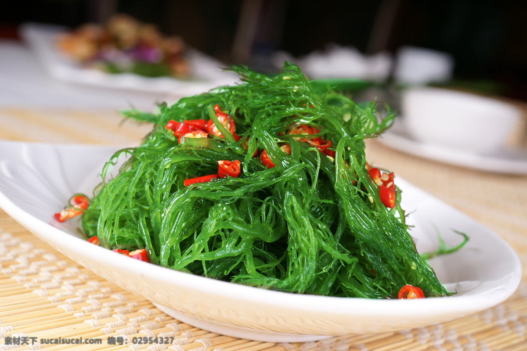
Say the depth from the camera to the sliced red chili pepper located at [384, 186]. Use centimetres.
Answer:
~30.7 cm
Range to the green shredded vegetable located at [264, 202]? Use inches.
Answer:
~11.1 in
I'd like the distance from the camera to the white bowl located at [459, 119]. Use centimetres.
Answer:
~53.2 cm
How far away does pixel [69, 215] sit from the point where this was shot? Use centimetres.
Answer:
~31.1 cm
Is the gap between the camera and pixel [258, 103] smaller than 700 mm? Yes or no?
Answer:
yes
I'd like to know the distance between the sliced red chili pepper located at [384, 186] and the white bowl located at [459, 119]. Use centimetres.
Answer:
~24.9 cm
